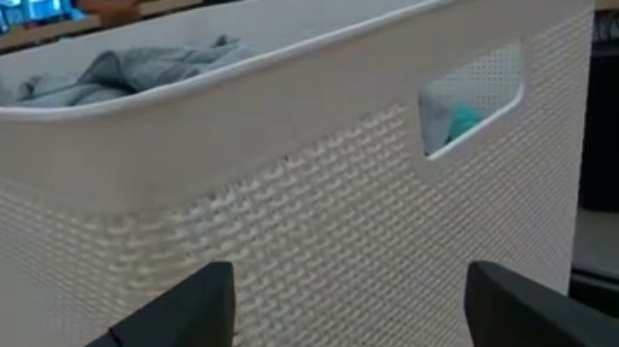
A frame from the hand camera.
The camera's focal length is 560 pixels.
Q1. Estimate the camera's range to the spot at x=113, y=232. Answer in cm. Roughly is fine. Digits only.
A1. 13

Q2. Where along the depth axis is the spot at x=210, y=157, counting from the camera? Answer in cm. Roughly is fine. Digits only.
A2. 13

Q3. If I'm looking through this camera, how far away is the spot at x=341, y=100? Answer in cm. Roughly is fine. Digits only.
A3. 15

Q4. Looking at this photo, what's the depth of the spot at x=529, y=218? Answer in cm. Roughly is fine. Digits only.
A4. 24

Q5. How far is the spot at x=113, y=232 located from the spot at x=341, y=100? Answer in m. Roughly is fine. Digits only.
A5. 0.07

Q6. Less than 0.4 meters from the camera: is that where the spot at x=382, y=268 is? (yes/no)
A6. yes

